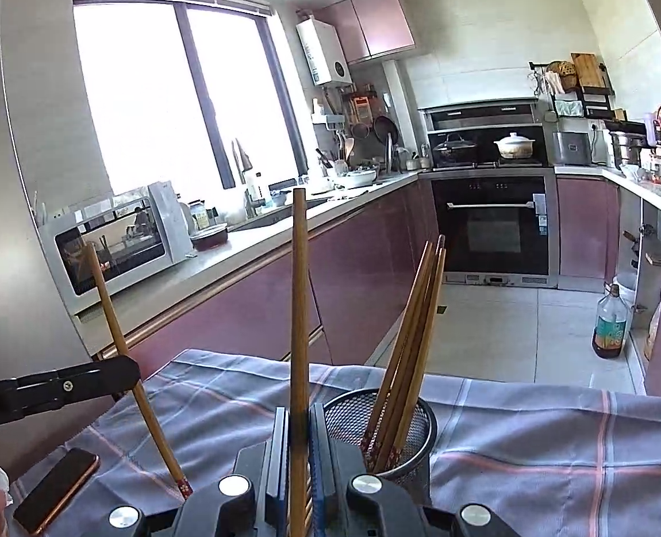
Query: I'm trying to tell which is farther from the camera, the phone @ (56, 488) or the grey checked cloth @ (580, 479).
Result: The phone
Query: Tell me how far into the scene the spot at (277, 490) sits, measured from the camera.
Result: 6.9 centimetres
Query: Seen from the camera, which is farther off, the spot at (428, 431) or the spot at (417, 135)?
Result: The spot at (417, 135)
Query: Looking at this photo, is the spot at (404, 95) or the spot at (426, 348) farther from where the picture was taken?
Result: The spot at (404, 95)
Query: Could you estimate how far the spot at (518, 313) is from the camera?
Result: 187.7 centimetres
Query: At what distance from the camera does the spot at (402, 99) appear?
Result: 258.7 centimetres
